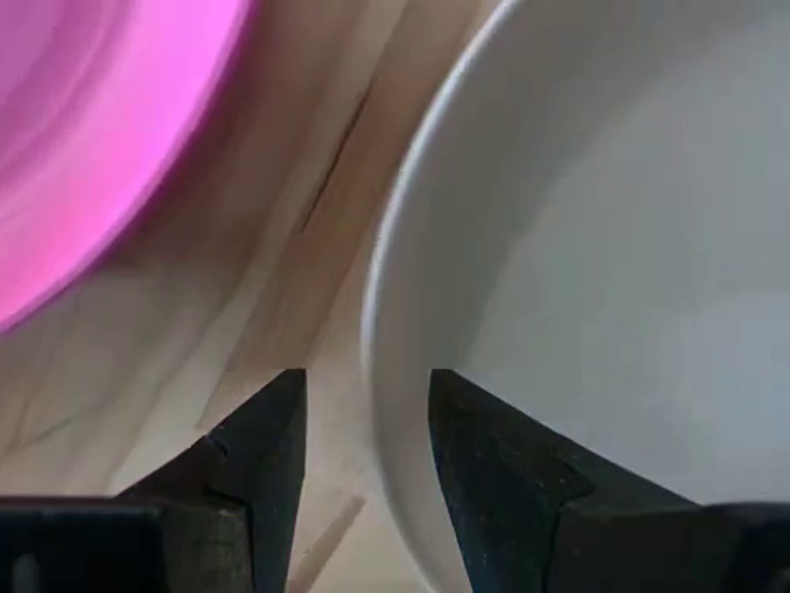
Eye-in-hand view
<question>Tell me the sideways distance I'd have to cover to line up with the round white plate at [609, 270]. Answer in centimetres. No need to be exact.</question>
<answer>5 cm right</answer>
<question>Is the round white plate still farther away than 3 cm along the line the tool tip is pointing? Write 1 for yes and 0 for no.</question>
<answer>0</answer>
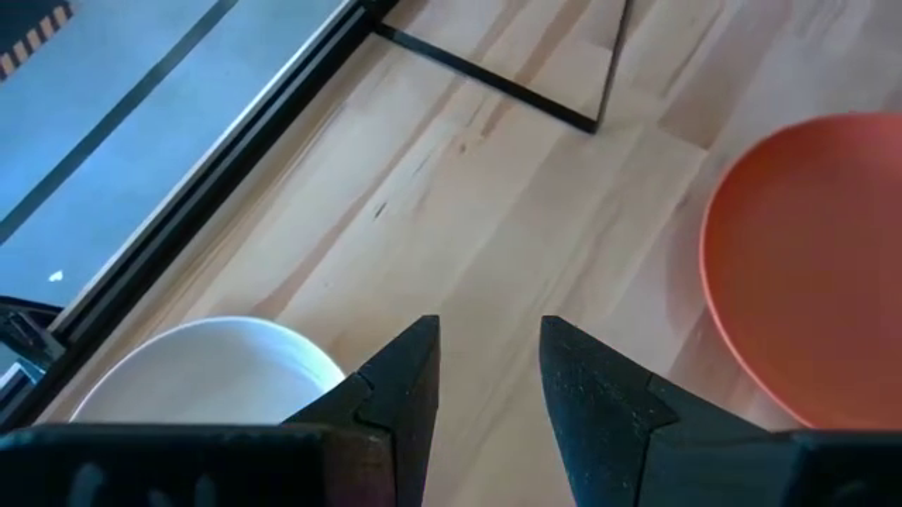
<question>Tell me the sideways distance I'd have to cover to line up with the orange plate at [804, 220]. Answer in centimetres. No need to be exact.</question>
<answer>20 cm right</answer>
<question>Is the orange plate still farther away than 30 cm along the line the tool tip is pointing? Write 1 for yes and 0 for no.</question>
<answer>0</answer>
